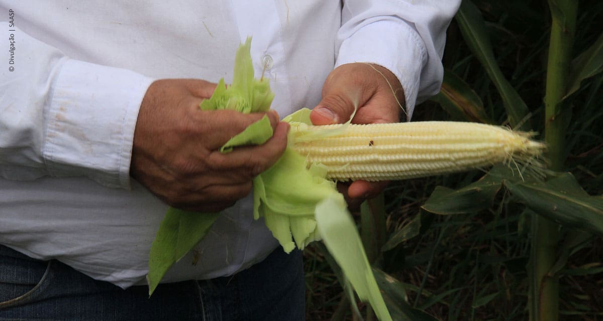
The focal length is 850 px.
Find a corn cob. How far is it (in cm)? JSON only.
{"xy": [410, 149], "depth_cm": 70.2}
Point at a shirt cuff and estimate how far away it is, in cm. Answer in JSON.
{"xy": [93, 122], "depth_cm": 64.4}
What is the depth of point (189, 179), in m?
0.663
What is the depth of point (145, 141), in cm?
65.3
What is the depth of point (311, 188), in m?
0.685
